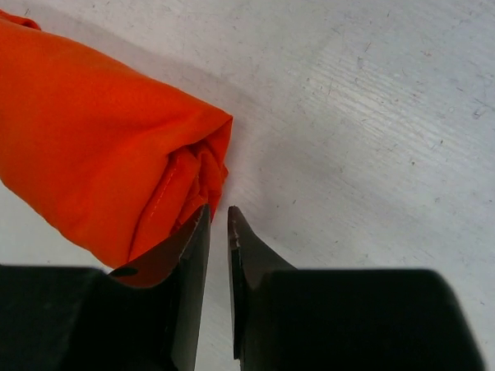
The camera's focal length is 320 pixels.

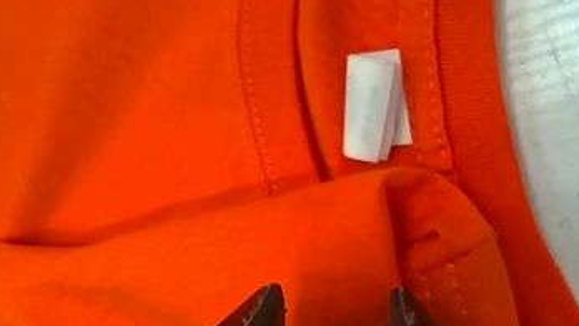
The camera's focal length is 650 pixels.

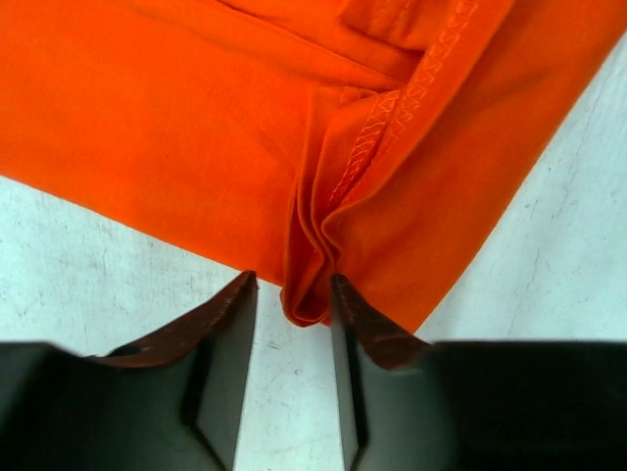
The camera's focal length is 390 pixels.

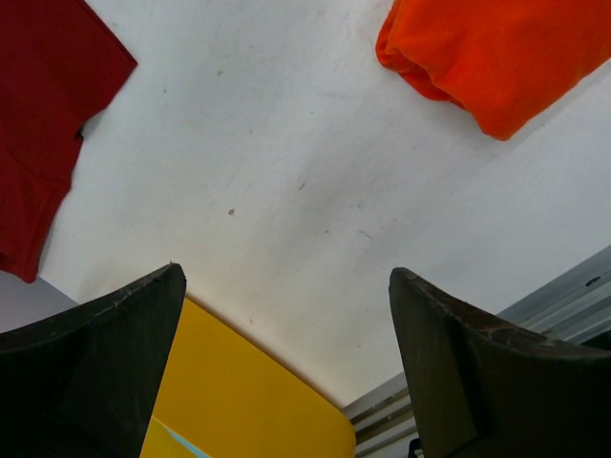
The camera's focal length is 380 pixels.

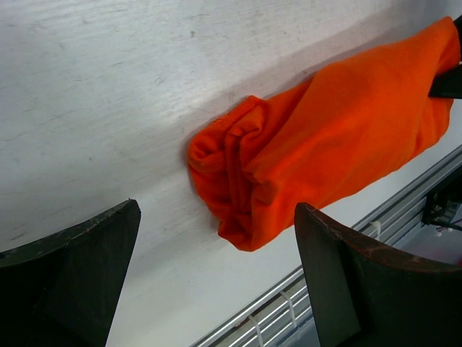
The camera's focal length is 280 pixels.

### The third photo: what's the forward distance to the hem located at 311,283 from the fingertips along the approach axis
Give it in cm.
0.5 centimeters

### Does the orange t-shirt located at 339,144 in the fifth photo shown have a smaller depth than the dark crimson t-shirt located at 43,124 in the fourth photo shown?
yes

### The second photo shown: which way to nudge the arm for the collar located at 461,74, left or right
right

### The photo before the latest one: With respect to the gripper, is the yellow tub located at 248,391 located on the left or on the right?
left

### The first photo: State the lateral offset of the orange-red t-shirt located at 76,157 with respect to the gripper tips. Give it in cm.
7.7 centimeters left

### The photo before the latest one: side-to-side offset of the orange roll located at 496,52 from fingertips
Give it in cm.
8.9 centimeters right

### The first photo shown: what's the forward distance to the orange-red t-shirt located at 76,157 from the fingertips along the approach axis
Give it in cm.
3.4 centimeters

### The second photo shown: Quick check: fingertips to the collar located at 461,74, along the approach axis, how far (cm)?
5.5 centimeters

